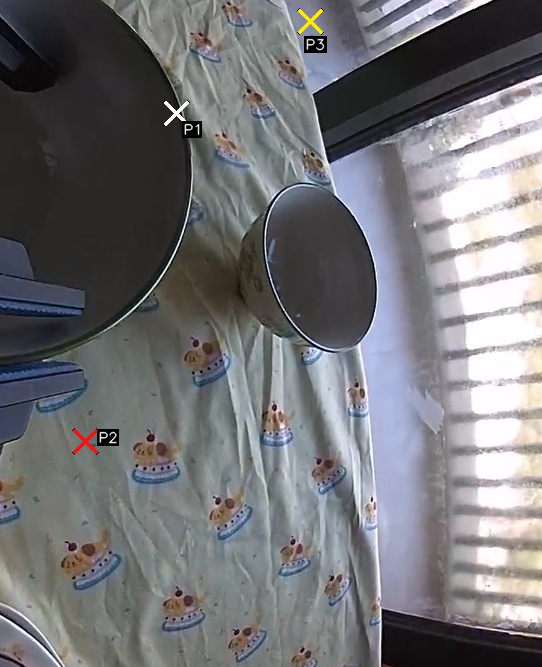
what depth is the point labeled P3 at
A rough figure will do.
~1937 millimeters
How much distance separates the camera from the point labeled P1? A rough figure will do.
~138 millimeters
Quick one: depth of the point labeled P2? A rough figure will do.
~284 millimeters
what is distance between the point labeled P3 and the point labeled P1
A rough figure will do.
~2265 millimeters
